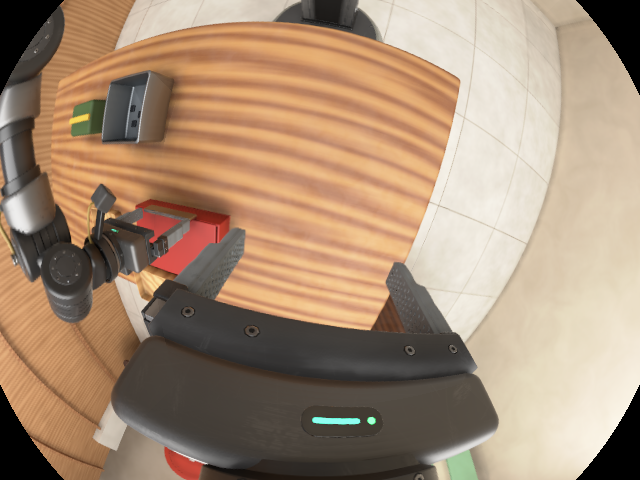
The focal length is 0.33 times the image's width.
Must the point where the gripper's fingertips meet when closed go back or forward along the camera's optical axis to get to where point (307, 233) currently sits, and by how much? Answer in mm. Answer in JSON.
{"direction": "forward", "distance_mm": 253}

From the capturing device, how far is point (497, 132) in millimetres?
938

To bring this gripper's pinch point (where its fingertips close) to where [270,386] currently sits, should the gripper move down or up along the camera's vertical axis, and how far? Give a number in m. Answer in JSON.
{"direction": "down", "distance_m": 0.021}

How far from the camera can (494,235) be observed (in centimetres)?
124.9

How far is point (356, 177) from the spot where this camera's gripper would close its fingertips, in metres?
0.252

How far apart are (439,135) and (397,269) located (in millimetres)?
329

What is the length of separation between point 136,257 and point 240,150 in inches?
9.79

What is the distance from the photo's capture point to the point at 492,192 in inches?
43.88

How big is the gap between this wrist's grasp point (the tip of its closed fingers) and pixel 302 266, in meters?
0.289

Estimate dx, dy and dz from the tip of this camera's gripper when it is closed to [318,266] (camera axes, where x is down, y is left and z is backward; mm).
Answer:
(42, 3, -284)

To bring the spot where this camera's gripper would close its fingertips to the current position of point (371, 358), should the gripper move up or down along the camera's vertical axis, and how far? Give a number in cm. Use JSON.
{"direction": "down", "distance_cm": 2.2}

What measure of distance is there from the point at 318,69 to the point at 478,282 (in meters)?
1.893

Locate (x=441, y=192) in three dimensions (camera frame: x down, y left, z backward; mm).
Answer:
(-293, -749, -1134)

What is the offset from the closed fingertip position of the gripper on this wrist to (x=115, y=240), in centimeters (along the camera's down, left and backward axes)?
(-1.2, 26.1, -2.8)

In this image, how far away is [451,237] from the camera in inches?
49.51

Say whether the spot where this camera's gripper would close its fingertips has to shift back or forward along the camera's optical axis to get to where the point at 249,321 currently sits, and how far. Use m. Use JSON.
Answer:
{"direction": "back", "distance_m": 0.095}

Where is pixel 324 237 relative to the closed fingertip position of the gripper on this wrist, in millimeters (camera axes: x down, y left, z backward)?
(-18, -9, -257)

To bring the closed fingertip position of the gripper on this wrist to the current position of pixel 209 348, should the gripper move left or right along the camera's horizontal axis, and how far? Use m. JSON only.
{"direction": "left", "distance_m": 0.028}

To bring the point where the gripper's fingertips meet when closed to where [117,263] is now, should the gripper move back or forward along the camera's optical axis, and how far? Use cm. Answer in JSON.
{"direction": "forward", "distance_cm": 2.9}

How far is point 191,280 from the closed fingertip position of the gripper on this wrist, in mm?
91
